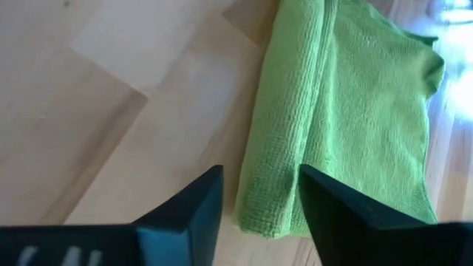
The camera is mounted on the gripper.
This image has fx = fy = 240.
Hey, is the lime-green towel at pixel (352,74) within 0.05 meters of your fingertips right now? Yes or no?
no
